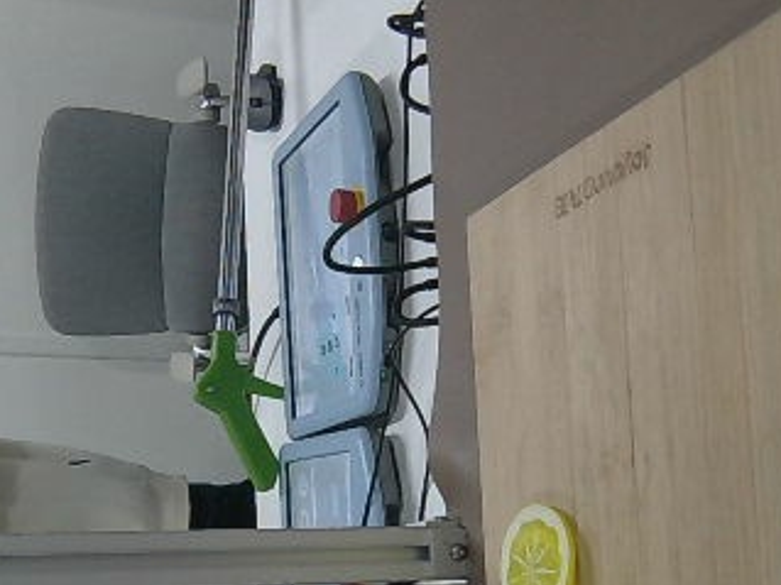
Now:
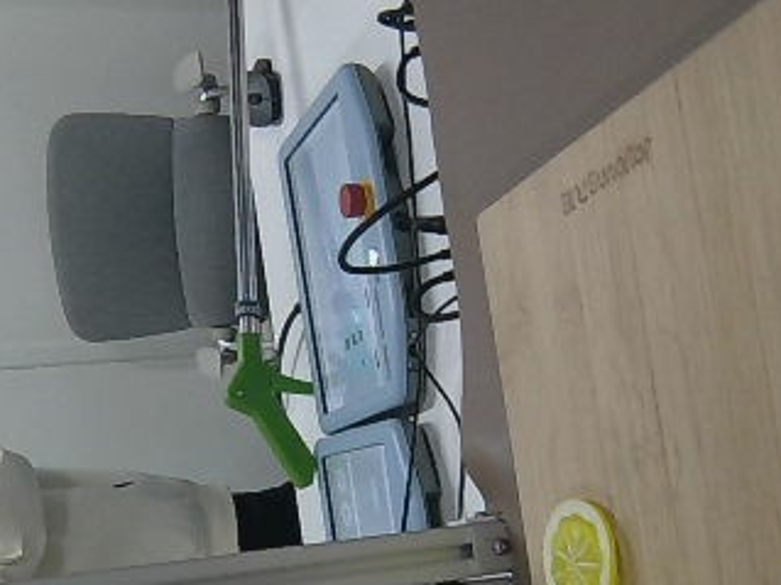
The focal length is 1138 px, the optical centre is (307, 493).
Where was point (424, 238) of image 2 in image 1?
[411, 244]
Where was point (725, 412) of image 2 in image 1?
[701, 421]
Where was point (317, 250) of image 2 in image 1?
[302, 257]
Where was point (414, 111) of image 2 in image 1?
[415, 117]
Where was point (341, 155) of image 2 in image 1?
[336, 160]
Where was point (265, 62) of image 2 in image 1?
[270, 67]
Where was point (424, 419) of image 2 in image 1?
[393, 431]
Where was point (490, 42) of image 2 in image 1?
[499, 47]
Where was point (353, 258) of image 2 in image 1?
[338, 255]
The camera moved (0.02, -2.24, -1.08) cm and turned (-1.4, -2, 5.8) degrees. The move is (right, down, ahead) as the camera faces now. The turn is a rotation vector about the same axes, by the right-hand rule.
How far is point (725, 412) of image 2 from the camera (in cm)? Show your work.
Same point in image 1: (701, 421)
Lens distortion: small
With the camera's turn undone = (701, 421) rotated by (1.4, 2, -5.8) degrees = (736, 350)
Parallax in y = 350 - 412 = -62 px
Pixels from centre = 350 - 493 = -143 px
Depth = (focal length * move down - pixels from centre * move ahead) / parallax = (1138 * (-2.24) - (-143) * (-1.08)) / (-62) = (-2549.12 - 154.44) / (-62) = -2703.56 / (-62) = 43.6 cm
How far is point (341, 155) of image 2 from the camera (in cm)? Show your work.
Same point in image 1: (336, 160)
Lens distortion: small
With the camera's turn undone = (336, 160) rotated by (1.4, 2, -5.8) degrees = (341, 126)
Parallax in y = 126 - 155 = -29 px
Pixels from centre = 126 - 493 = -367 px
Depth = (focal length * move down - pixels from centre * move ahead) / parallax = (1138 * (-2.24) - (-367) * (-1.08)) / (-29) = (-2549.12 - 396.36) / (-29) = -2945.48 / (-29) = 101.6 cm
